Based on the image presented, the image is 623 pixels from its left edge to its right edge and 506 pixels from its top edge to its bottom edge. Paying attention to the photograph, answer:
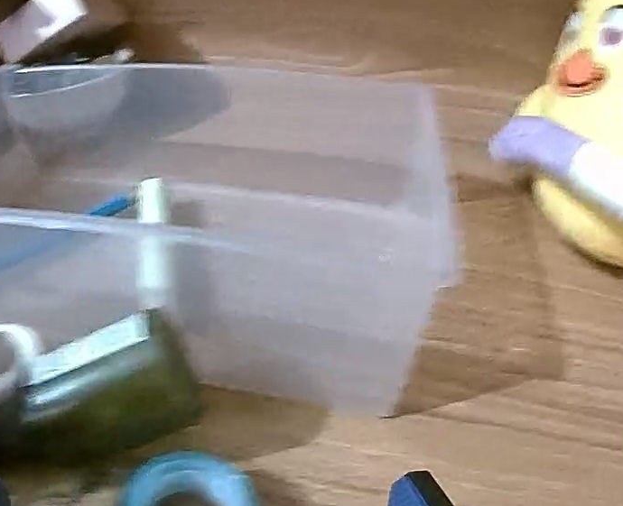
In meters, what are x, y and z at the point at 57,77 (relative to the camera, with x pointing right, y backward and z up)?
(-0.146, -0.299, 0.111)

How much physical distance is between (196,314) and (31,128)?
223 millimetres

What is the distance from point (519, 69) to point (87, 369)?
1.154ft

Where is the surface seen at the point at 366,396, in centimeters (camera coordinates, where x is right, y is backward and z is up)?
(2.1, -20.0, -5.2)

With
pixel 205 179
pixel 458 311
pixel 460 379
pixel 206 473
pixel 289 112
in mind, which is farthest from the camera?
pixel 205 179

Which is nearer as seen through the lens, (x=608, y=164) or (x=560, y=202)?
(x=608, y=164)

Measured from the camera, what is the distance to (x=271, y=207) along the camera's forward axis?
1.037ft

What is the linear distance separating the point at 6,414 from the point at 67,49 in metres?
0.292

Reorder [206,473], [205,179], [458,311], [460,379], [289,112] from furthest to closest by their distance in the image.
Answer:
[205,179]
[289,112]
[458,311]
[460,379]
[206,473]

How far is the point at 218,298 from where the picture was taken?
0.179 meters

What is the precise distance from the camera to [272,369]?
19.9 cm

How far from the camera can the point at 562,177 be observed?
0.809 feet

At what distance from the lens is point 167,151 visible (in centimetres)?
32.3

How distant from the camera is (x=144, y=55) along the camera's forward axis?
16.13 inches

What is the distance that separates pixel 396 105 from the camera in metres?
0.291

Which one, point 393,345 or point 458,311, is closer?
point 393,345

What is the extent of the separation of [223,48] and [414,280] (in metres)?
0.305

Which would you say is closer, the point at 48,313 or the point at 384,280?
the point at 384,280

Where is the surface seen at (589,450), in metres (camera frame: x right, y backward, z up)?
(0.118, -0.199, -0.074)

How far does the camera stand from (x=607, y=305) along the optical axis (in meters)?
0.275

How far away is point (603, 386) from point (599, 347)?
0.025 m

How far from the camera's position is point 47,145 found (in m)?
0.331

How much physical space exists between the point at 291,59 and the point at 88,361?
304mm
